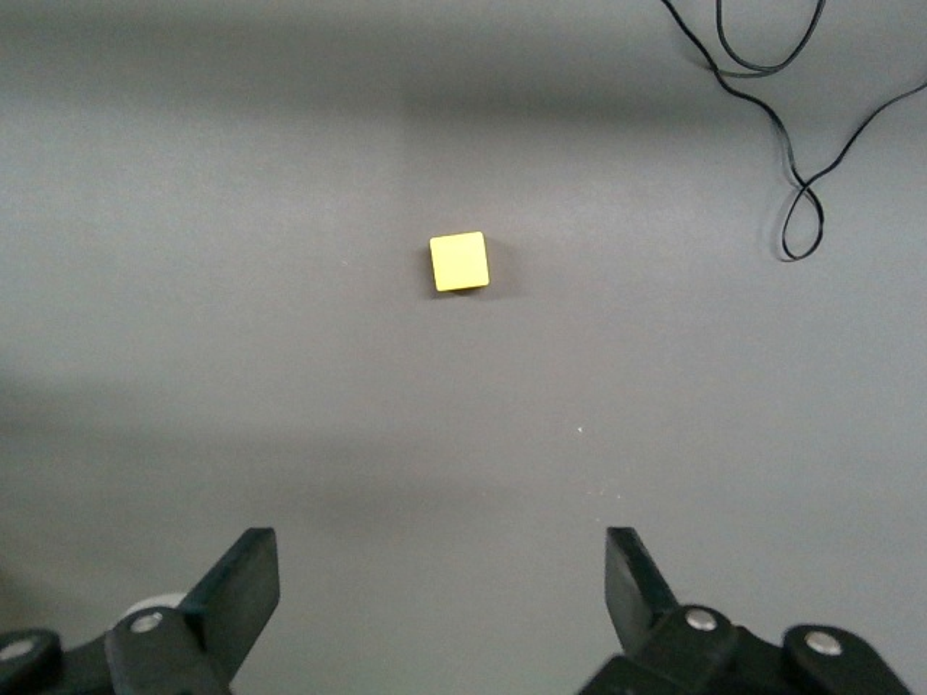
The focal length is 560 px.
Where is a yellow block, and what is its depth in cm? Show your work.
Pixel: (458, 254)
Endpoints: (433, 265), (486, 257)
Size in the image = sqrt((486 - 433)^2 + (265 - 257)^2) = 54 px
Actual size ≈ 5.1 cm
Distance from the camera = focal length * actual size / size in the image = 560 * 5.1 / 54 = 52.9 cm
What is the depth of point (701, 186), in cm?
55.7
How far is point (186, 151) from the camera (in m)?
0.570
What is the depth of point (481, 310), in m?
0.580
